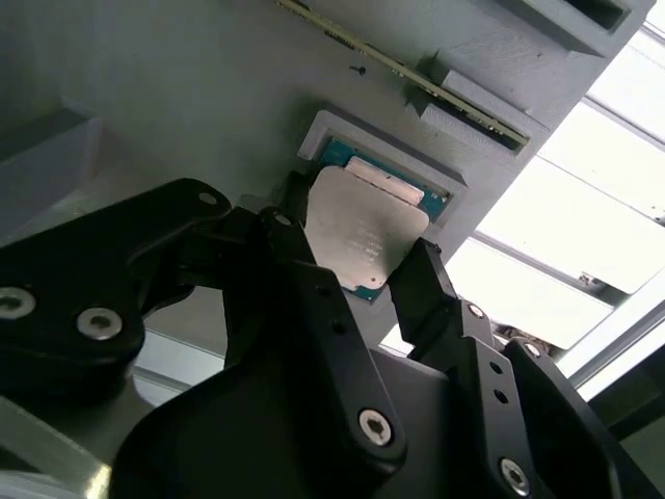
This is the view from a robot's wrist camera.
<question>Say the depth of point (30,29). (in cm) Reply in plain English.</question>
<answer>The distance from the camera to point (30,29) is 13.1 centimetres.</answer>
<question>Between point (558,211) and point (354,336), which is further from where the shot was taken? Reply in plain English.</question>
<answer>Of the two, point (354,336) and point (558,211), the farther is point (558,211).</answer>
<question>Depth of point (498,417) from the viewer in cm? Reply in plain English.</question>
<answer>Seen from the camera, point (498,417) lies at a depth of 7.9 centimetres.</answer>
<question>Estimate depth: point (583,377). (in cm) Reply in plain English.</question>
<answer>In this image, the depth of point (583,377) is roughly 21.1 centimetres.</answer>
